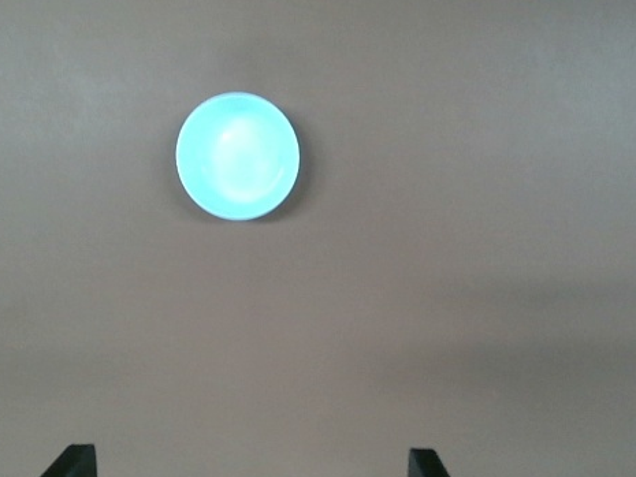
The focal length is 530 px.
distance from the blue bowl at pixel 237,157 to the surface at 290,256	11.8 centimetres
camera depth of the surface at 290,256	57.1 centimetres
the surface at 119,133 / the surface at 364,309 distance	32.1 centimetres
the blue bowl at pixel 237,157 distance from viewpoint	54.9 centimetres
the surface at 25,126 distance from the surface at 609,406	71.1 centimetres
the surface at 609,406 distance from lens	60.1 centimetres
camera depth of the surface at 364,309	58.1 centimetres
